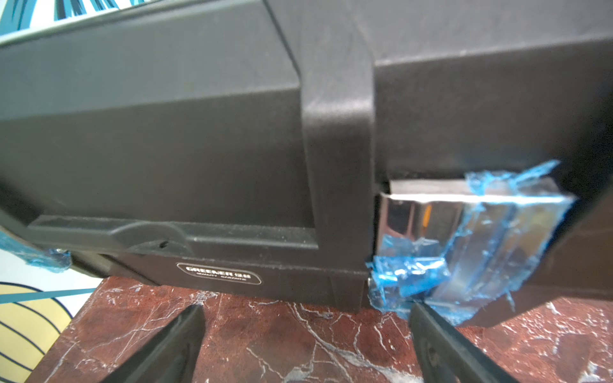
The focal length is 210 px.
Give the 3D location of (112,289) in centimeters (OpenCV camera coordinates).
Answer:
(-19.5, 9.3, 21.6)

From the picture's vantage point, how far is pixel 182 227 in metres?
0.096

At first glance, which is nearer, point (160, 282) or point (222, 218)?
point (222, 218)

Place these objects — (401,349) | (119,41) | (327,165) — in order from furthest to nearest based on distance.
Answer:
(401,349) → (119,41) → (327,165)

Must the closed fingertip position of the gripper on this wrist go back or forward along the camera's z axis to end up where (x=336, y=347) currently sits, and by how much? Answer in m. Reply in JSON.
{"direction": "forward", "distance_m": 0.059}

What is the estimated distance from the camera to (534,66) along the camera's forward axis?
0.044 meters

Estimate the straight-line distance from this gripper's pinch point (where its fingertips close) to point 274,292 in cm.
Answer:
6.8

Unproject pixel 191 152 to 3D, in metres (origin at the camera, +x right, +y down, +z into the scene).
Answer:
(-0.038, -0.012, 0.071)

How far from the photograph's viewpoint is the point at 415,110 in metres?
0.052

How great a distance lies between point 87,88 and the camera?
0.073 m

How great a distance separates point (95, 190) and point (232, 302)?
0.134 metres

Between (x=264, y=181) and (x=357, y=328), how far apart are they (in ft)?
0.470

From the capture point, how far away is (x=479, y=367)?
0.060 metres

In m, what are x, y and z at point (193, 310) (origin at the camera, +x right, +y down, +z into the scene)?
(-0.046, 0.046, 0.088)

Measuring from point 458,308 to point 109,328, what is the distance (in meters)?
0.268

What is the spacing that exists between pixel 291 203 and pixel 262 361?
5.57 inches

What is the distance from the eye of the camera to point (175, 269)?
155mm

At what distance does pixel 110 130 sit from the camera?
73 millimetres

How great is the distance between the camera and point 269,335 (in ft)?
0.546

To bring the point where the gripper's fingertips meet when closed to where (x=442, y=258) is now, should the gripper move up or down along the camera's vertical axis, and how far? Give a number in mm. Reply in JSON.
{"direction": "up", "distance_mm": 31}

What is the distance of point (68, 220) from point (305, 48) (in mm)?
151

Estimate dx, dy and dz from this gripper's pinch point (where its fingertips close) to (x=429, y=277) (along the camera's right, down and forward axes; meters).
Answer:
(0.039, -0.025, -0.027)

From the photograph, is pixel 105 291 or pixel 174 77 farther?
pixel 105 291

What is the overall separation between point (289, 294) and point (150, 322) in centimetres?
13.5

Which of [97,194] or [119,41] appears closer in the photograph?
[119,41]

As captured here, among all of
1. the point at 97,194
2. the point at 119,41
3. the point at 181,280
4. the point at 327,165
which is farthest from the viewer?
the point at 181,280

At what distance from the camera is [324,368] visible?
0.485ft
